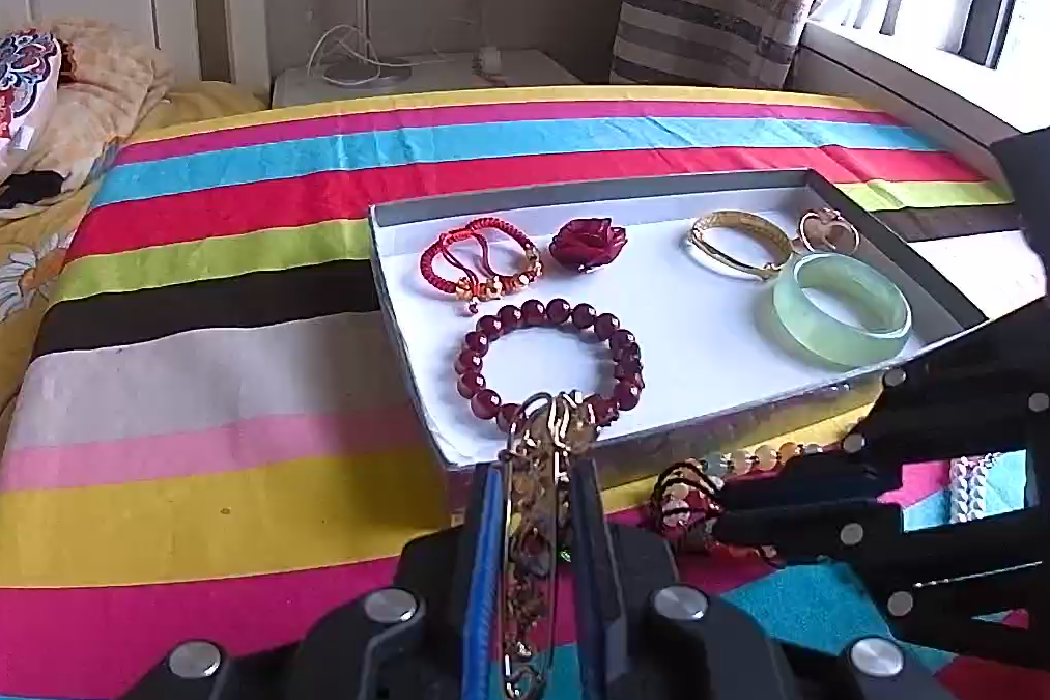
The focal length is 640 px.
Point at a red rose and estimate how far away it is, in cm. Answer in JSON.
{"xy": [580, 246], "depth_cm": 31.4}
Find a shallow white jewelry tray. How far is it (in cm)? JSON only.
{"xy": [731, 381], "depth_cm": 27.3}
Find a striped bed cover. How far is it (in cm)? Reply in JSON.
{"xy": [218, 466], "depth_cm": 21.8}
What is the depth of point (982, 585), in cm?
12.6
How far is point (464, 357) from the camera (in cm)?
25.9
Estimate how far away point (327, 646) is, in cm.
6.9
